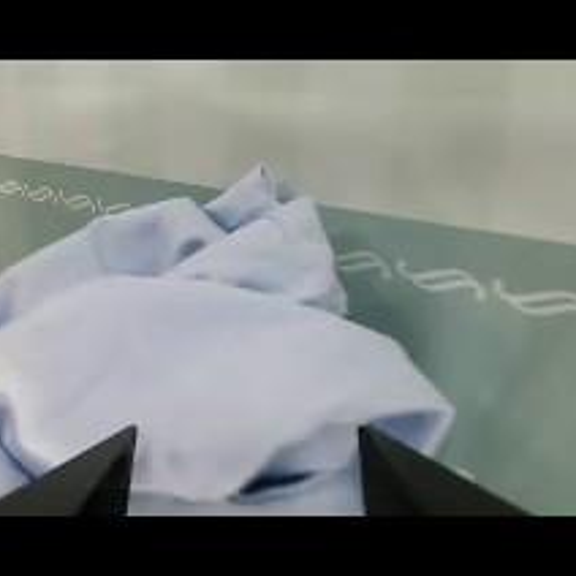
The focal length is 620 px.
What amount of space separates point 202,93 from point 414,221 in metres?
0.114

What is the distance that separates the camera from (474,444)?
227mm

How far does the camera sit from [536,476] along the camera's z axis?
21.4 cm

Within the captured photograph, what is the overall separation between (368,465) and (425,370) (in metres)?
0.061

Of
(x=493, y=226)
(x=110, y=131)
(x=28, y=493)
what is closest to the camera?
(x=28, y=493)

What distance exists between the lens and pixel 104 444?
6.69 inches

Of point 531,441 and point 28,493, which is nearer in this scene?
point 28,493

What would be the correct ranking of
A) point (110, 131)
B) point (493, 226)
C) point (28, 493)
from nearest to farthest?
1. point (28, 493)
2. point (493, 226)
3. point (110, 131)

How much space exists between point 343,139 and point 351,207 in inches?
0.99

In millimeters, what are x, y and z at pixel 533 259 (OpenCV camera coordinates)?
(77, -9, 204)

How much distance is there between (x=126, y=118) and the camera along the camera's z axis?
313 mm

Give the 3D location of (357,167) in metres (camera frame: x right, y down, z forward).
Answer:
(0.025, -0.045, 0.236)

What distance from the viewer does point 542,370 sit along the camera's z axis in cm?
20.8

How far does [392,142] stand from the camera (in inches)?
8.90

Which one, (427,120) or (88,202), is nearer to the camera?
(427,120)

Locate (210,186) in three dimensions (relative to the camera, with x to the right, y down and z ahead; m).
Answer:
(-0.036, -0.047, 0.286)

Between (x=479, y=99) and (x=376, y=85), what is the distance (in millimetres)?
38

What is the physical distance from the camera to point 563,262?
199 mm

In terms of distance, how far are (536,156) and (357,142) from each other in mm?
63

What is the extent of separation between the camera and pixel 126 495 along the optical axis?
0.580 feet

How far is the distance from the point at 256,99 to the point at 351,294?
89 millimetres

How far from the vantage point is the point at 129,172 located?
0.320m
